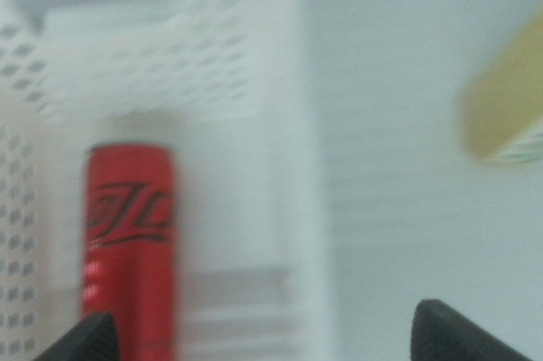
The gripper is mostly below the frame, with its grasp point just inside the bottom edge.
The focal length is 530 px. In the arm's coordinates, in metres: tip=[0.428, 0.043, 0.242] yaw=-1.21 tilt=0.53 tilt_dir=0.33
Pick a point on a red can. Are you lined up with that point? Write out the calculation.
Red can: pixel (127, 274)
Spot straight below the gripper: (253, 316)
Gap right in the picture ≈ -0.063 m
Gap up in the picture ≈ 0.025 m
Picture right, in the arm's axes = (cos(yaw), sin(yaw)) = (cos(-1.21), sin(-1.21)) = (0.353, -0.936)
Picture up, in the arm's axes = (-sin(yaw), cos(yaw)) = (0.936, 0.353)
Move = gap right × picture right + gap up × picture up = -0.063 × (0.353, -0.936) + 0.025 × (0.936, 0.353) = (0.001, 0.068) m
Target = tip + move = (0.428, 0.043) + (0.001, 0.068) = (0.429, 0.111) m
Length of the move = √(0.001² + 0.068²) = 0.068 m
Lined up (within 0.02 m)? 0.068 ≥ 0.02, so no
